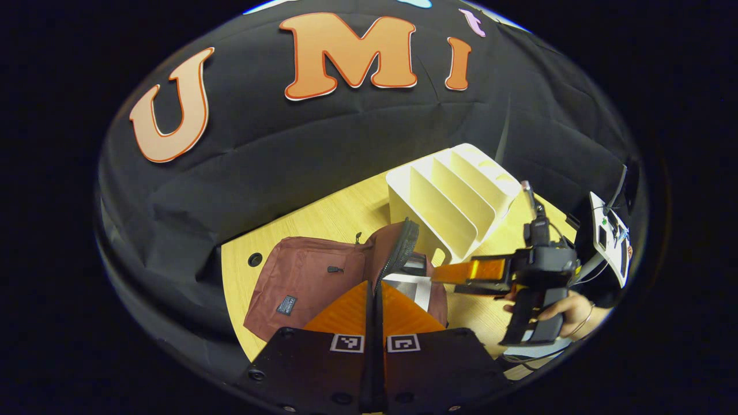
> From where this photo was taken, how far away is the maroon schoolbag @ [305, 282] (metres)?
0.338 meters.
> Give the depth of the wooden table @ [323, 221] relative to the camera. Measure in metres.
0.591 meters.
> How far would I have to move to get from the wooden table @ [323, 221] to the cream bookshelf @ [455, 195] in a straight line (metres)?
0.414 meters.
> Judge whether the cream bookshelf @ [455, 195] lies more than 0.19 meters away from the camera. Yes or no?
Yes.
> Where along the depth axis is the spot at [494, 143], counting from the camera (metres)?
0.945 meters.
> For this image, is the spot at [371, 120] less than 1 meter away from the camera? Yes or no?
Yes.
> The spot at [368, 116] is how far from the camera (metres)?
0.469 meters.
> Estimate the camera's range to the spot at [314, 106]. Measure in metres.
0.369 meters.
